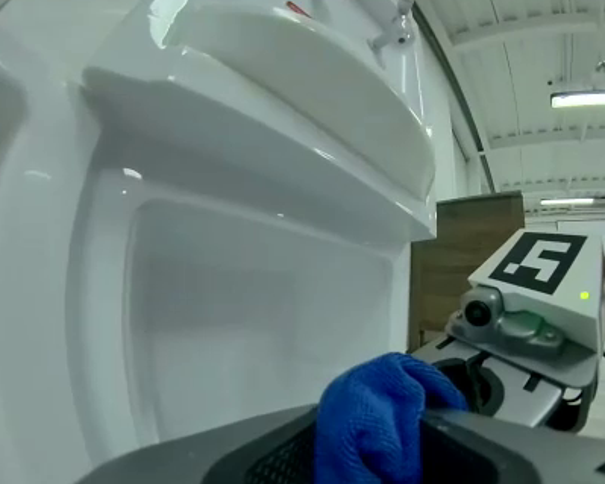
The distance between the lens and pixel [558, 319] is 6.6 centimeters.
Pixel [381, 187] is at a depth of 16.1 centimeters.
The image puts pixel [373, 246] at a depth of 22.4 centimeters.
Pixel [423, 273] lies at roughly 84.6 centimeters from the camera.
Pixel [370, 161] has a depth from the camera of 15.5 centimeters.
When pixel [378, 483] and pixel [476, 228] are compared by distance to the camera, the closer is pixel [378, 483].
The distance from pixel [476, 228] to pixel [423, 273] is 28.3 centimeters.
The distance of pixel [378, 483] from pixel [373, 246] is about 19.9 centimeters.
